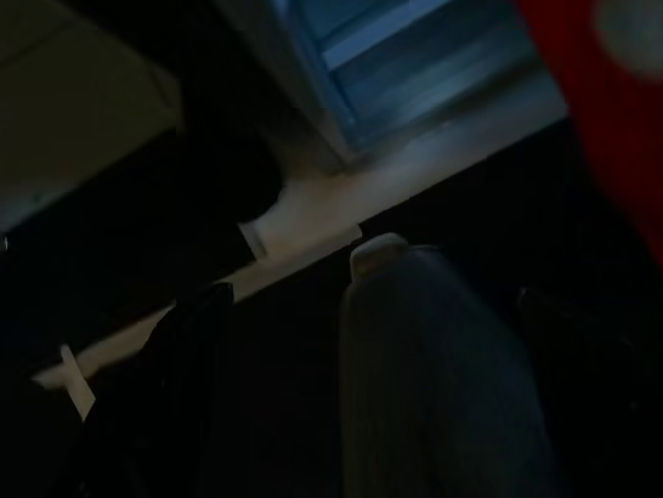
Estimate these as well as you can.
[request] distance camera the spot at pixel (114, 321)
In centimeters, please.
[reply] 56.2 cm.
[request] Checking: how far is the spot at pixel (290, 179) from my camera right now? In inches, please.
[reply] 20.8 in.
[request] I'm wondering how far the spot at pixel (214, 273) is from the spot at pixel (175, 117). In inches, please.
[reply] 7.0 in.
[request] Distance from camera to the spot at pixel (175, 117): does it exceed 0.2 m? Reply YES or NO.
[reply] YES.
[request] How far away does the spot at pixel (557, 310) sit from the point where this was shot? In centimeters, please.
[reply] 9.4 cm.
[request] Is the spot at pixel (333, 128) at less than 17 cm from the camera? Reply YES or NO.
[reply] NO.
